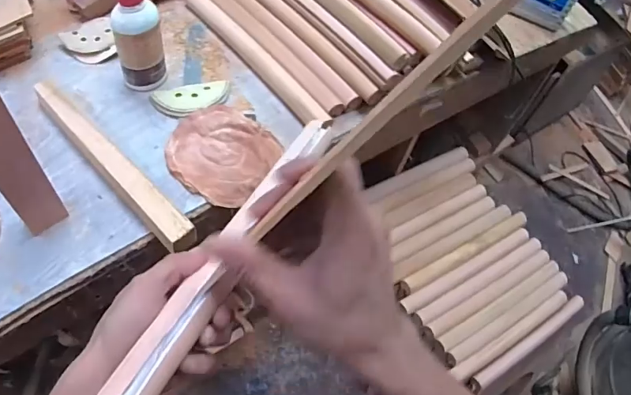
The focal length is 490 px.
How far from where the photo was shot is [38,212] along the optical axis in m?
0.551

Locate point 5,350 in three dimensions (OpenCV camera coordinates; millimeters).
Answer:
(-427, 201, 551)

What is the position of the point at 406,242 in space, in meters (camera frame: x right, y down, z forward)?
(0.189, 0.088, 0.990)

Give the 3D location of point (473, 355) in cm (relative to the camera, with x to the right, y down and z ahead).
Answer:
(33.5, 30.4, 92.7)

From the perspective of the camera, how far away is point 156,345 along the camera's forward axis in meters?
0.296

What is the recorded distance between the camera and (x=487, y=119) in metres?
1.622

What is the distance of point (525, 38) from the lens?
1016 millimetres

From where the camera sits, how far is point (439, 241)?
1.018 metres

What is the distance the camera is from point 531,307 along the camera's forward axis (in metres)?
1.007

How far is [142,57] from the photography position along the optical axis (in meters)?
0.663

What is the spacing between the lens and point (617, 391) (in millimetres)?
1218

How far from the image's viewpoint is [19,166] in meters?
0.469
